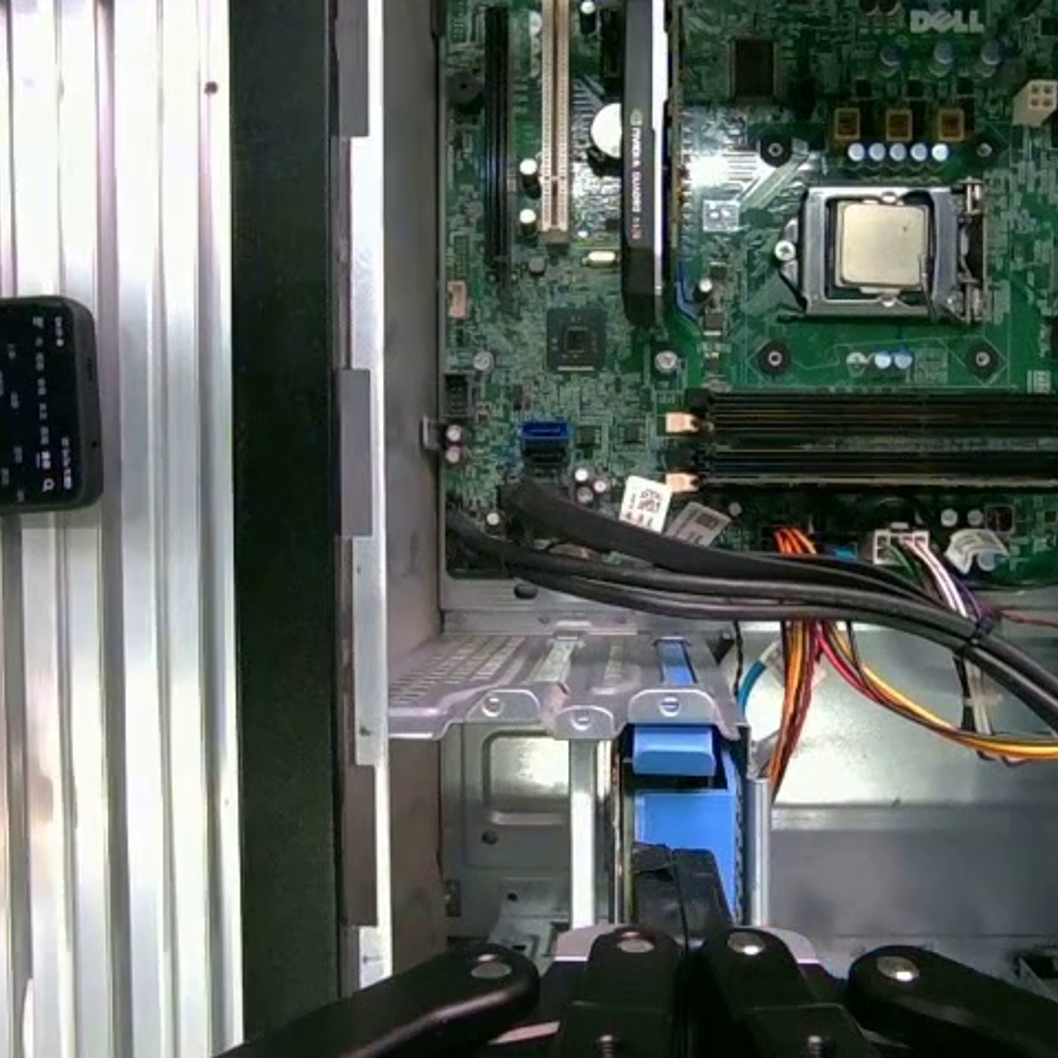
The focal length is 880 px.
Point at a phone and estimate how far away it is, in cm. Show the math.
Position in the image: (7, 369)
Edges: (1, 300), (10, 512)
Apparent span = √((10 − 1)² + (512 − 300)²) = 212 px
Real span ≈ 7.8 cm
Distance = focal length × real span / apparent span = 880 × 7.8 / 212 = 32.4 cm
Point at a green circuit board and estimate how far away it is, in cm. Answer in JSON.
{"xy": [873, 93], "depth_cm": 30.9}
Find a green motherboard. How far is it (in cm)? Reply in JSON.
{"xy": [858, 336], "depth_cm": 31.2}
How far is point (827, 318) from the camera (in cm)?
31.0
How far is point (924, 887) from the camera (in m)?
0.334
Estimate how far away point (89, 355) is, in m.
0.324
